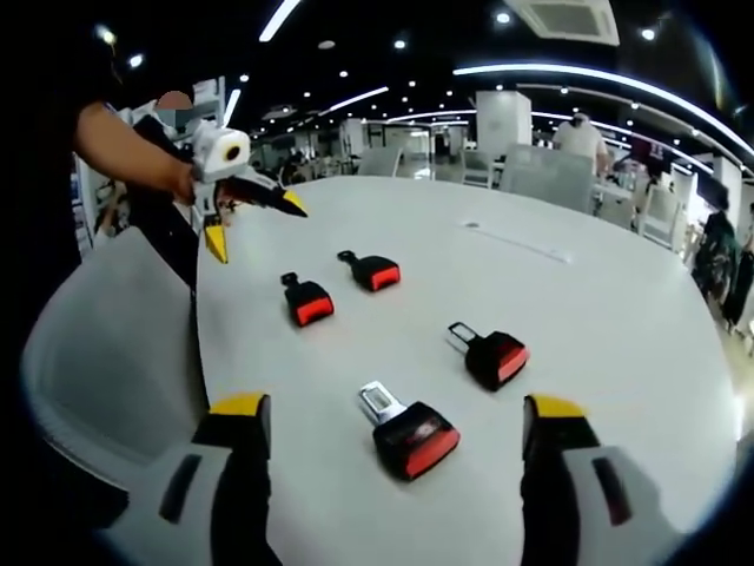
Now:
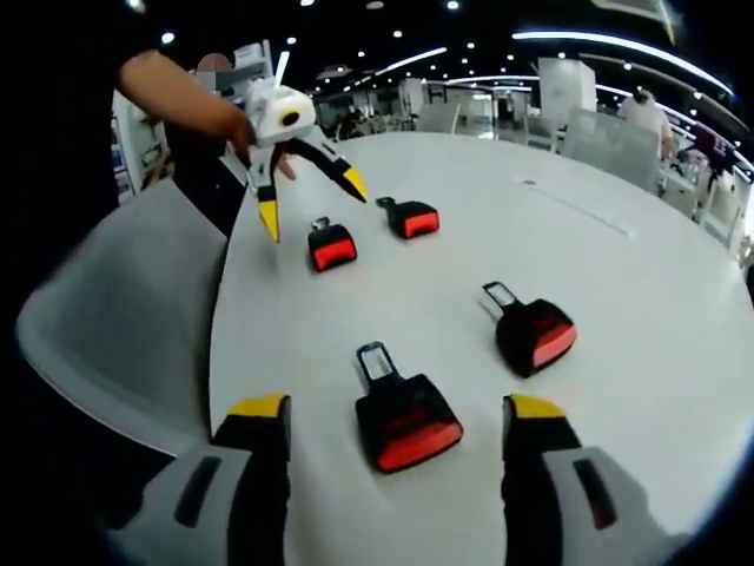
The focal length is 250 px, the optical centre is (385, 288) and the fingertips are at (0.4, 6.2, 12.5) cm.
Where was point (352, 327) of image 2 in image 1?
[344, 372]
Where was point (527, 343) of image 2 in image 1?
[492, 365]
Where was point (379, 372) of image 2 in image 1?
[383, 405]
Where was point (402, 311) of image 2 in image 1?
[384, 355]
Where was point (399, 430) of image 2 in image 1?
[414, 443]
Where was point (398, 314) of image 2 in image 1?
[382, 357]
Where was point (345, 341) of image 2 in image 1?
[342, 385]
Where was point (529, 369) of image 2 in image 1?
[496, 384]
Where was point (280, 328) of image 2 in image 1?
[279, 380]
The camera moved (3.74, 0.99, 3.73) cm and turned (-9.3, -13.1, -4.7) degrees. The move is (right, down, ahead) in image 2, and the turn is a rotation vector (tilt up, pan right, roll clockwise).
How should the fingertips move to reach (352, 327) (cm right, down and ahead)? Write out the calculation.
Match in image 1: (344, 372)
Lens distortion: small
Corrected for the turn = (344, 372) rotated by (9.3, 13.1, 4.7) degrees = (397, 327)
Disparity in x = 397 - 352 = 45 px
Pixels from centre = 397 - 385 = 12 px
Depth = (focal length · move right - pixels from centre · move ahead) / disparity = (250 · 3.74 - 12 · 3.73) / 45 = (935 - 44.76) / 45 = 890.24 / 45 = 19.8 cm
Right of the camera = (x - centre x) · depth / focal length = (352 - 385) · 19.8 / 250 = -2.6 cm
Down from the camera = (y - centre y) · depth / focal length = (327 - 288) · 19.8 / 250 = 3.1 cm
From the fingertips = (right, down, depth) - fingertips = (-2.6, 3.1, 19.8) - (0.4, 6.2, 12.5) = (-3.0, -3.1, 7.3) cm
Would closing now pinch that exact spot? no
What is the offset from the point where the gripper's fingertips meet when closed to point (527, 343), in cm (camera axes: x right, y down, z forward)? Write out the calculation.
Match in image 1: (492, 365)
Lens distortion: too large to triangulate
Estimated depth ≈ 13.5 cm
Right of the camera ≈ 8.8 cm
Down from the camera ≈ 3.4 cm
From the fingertips = (right, down, depth) - fingertips = (8.8, 3.4, 13.5) - (0.4, 6.2, 12.5) = (8.4, -2.8, 1.0) cm
Would closing now pinch that exact spot? no
